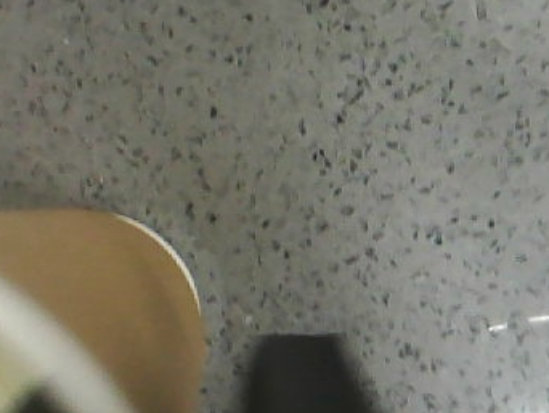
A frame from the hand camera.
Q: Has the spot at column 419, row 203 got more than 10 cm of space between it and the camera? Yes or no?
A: Yes
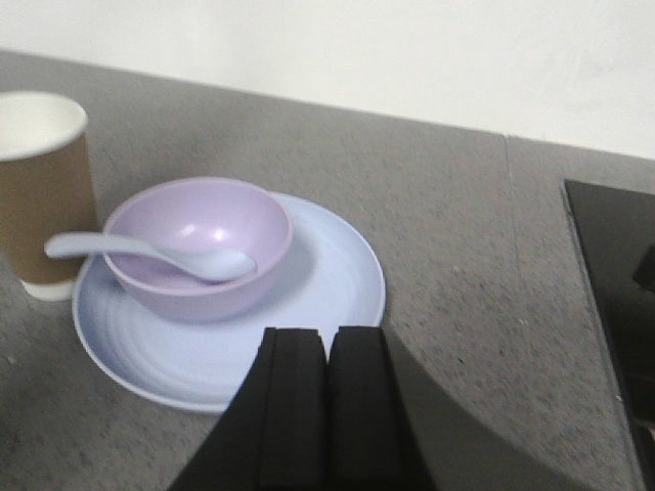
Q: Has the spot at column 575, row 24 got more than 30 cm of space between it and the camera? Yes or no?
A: Yes
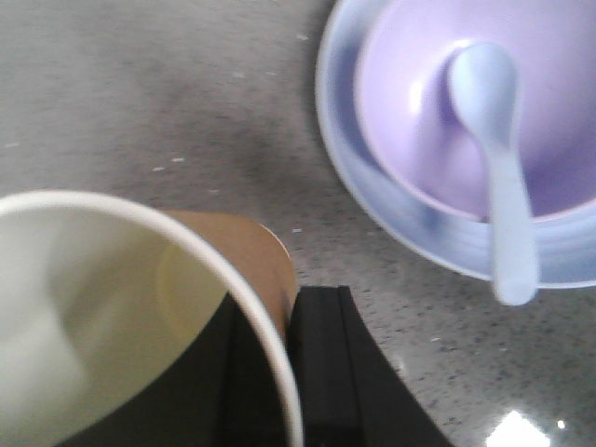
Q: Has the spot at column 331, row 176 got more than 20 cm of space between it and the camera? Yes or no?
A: Yes
